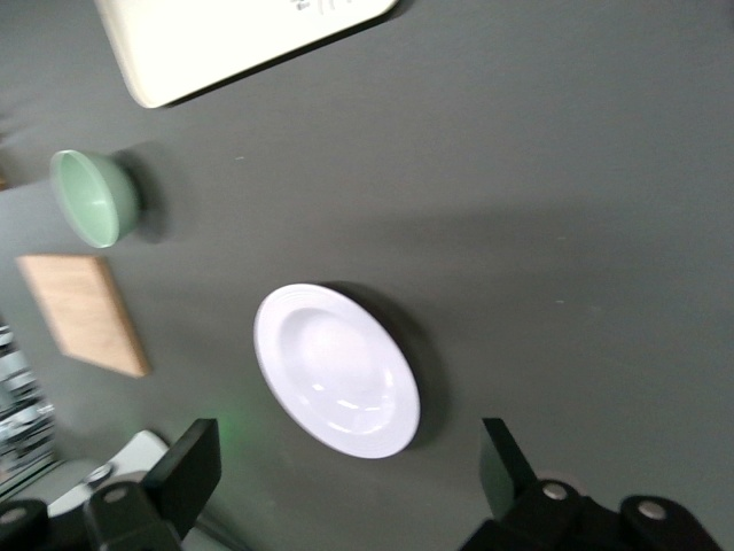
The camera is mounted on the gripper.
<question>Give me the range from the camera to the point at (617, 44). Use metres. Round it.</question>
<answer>Approx. 0.27 m.</answer>
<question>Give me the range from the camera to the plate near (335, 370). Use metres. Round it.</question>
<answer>Approx. 0.52 m.</answer>
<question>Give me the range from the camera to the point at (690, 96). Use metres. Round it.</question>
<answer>Approx. 0.26 m.</answer>
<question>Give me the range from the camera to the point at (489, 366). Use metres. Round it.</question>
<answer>Approx. 0.41 m.</answer>
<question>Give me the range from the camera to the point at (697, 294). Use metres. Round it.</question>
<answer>Approx. 0.30 m.</answer>
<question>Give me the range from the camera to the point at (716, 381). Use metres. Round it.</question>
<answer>Approx. 0.31 m.</answer>
